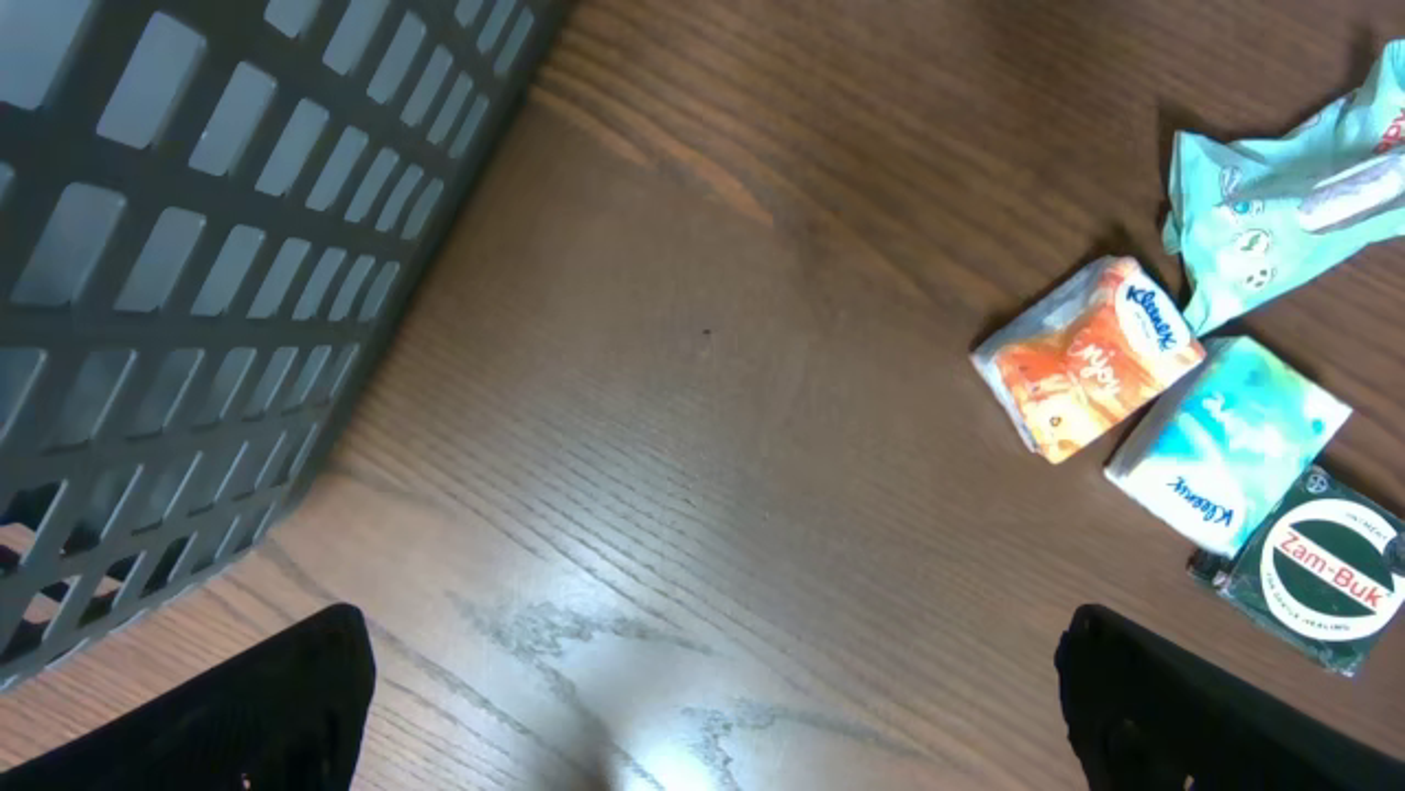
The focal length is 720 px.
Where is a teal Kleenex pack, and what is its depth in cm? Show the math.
Location: (1232, 436)
Edge pixels: (1161, 519), (1288, 367)
Span in pixels = sqrt((1288 - 1161)**2 + (519 - 367)**2) = 198 px
Real span ~ 7.5 cm
Depth = focal length * real span / span in pixels = 720 * 7.5 / 198 = 27.3 cm
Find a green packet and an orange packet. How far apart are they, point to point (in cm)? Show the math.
Green packet: pixel (1313, 581), depth ~ 27.7 cm
Orange packet: pixel (1100, 348), depth ~ 27.2 cm
Offset across the image ~ 12.6 cm
Depth offset = 27.7 - 27.2 = 0.5 cm
Straight-line distance = sqrt(offset across the image**2 + depth offset**2) = sqrt(12.6**2 + 0.5**2) = 12.6 cm
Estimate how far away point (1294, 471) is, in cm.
27.2
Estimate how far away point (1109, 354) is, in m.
0.27
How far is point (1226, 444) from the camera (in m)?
0.27
